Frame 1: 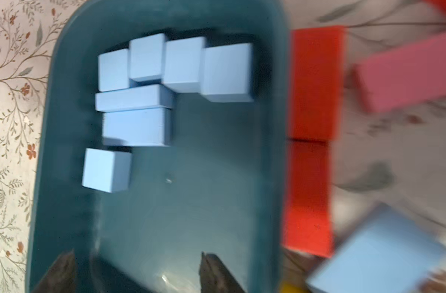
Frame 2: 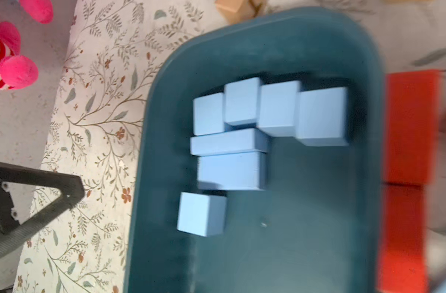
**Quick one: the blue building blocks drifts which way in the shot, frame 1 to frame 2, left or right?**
right

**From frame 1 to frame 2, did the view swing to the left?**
yes

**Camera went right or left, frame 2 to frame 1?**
right

